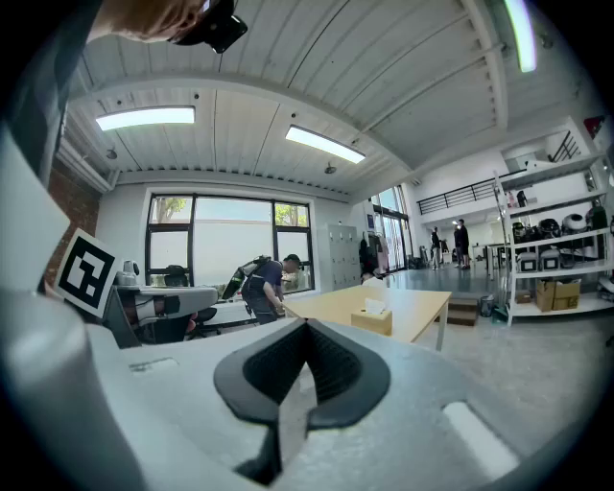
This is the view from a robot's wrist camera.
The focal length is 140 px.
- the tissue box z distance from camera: 0.5 m.
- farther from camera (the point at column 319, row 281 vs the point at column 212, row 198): The point at column 319, row 281.
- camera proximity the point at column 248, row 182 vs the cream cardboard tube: Not found.
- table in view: True.
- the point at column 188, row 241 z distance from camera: 2.2 m.
